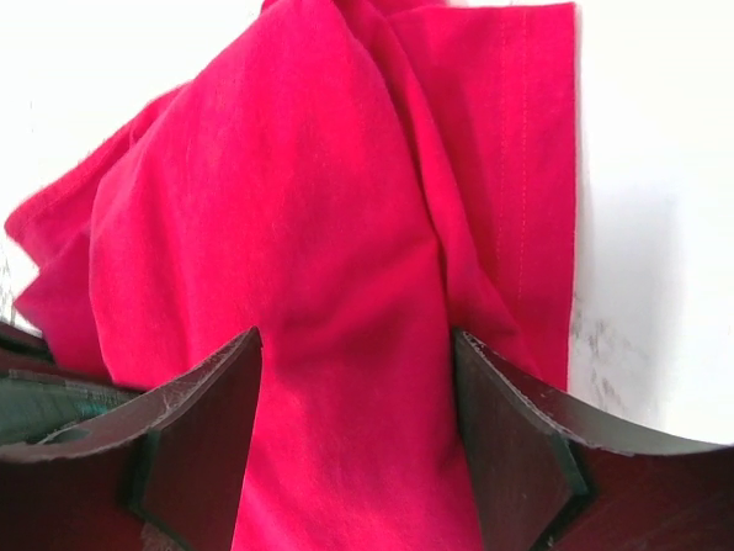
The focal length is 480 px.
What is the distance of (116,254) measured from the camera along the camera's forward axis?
0.597 ft

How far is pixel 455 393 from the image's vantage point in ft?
0.473

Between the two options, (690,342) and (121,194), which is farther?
(121,194)

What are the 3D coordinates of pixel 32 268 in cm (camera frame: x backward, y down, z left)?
(-27.3, -0.4, 19.3)

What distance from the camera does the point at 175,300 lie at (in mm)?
175

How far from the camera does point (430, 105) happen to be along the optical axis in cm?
15.4

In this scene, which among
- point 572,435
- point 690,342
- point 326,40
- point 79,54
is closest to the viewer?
point 572,435

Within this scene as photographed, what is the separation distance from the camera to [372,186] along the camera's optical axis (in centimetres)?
14.8

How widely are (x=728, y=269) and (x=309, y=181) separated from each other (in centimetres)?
11.9

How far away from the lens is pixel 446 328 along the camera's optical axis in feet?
0.471

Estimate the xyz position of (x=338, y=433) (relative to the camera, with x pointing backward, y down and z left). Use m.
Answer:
(-0.150, 0.049, 0.009)

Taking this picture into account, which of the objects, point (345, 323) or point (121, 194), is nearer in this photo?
point (345, 323)

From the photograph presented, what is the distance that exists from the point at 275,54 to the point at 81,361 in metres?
0.141

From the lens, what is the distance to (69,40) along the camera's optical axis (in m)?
0.267

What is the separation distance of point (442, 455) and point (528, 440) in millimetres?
64

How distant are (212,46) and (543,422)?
0.211m

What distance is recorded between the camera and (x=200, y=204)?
0.165m

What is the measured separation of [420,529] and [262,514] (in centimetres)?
5.5

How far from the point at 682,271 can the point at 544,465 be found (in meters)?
0.085

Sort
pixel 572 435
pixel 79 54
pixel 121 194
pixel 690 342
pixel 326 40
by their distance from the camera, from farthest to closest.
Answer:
pixel 79 54 > pixel 121 194 > pixel 326 40 > pixel 690 342 > pixel 572 435

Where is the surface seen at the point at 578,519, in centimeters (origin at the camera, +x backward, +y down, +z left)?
(-6.4, 3.3, -2.8)

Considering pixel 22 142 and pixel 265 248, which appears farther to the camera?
pixel 22 142

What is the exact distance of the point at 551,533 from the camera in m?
0.073
